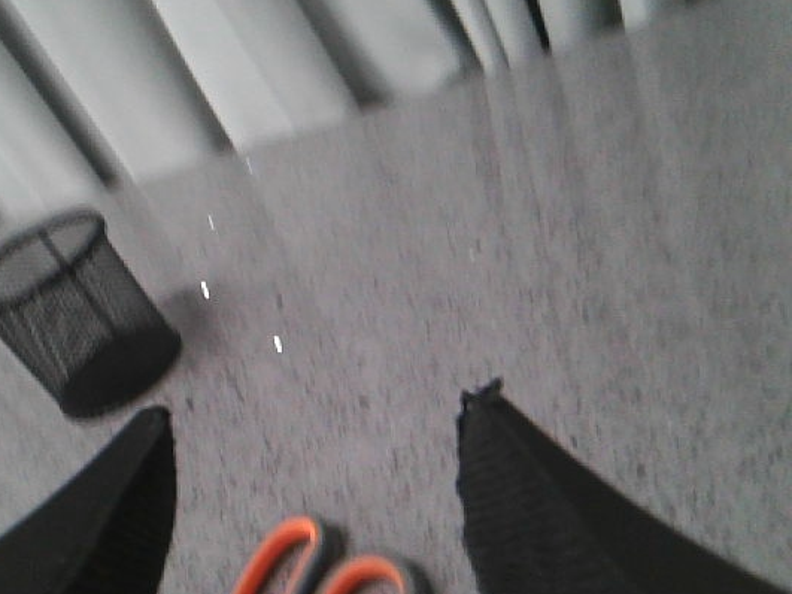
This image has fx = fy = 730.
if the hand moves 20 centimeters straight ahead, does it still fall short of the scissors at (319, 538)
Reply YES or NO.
NO
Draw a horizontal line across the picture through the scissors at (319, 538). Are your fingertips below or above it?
above
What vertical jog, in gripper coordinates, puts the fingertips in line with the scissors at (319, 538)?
12.9 centimeters down
